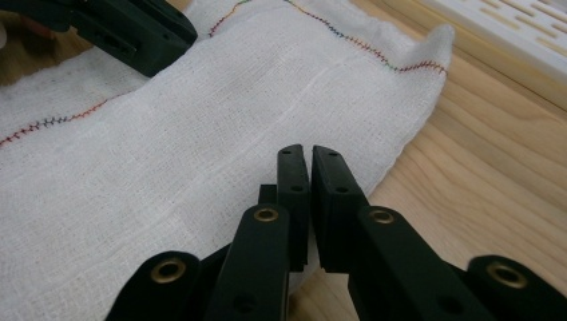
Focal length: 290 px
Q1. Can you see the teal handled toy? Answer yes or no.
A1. No

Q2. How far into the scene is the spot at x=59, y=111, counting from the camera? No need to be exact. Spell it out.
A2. Thirteen centimetres

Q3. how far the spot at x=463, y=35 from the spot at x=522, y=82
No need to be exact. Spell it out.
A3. Four centimetres

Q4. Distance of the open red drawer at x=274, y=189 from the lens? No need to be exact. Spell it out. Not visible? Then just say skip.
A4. skip

